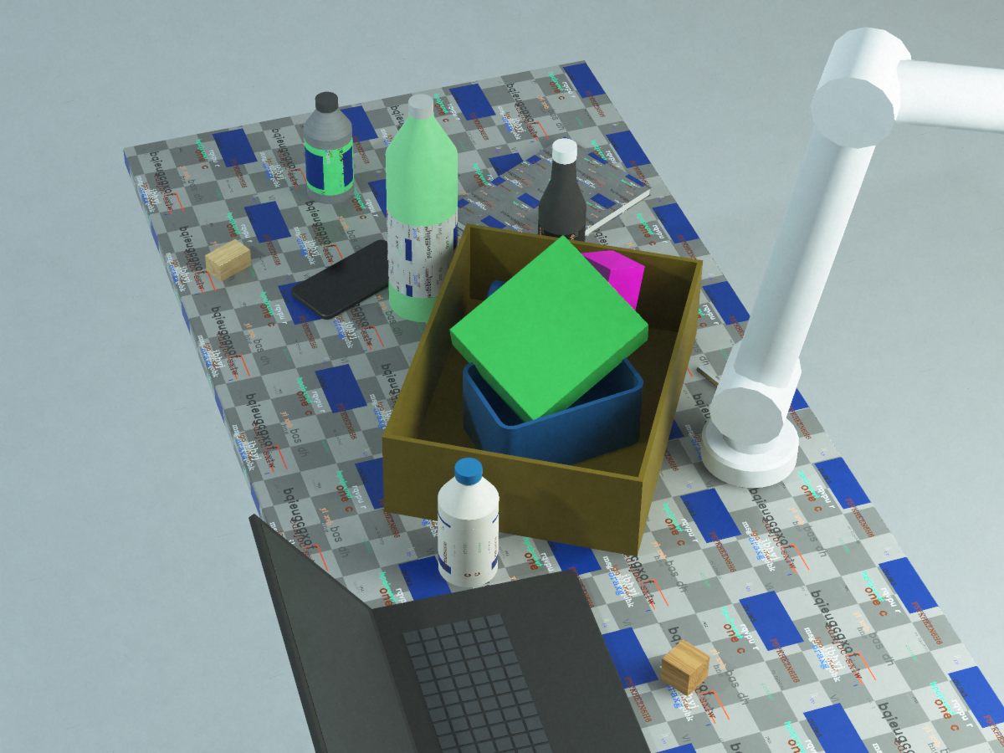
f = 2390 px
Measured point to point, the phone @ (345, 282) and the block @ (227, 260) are 0.15 meters apart.
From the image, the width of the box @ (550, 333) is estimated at 0.19 meters.
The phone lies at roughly 3.08 meters from the camera.
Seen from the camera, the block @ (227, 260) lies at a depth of 3.08 meters.
